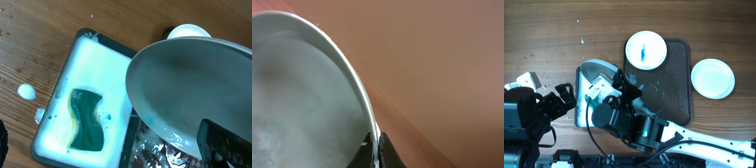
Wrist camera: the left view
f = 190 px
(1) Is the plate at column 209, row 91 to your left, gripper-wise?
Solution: No.
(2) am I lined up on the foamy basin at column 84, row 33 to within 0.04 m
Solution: No.
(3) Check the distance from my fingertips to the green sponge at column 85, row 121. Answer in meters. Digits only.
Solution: 0.307
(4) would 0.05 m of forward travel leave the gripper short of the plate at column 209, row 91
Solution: Yes.
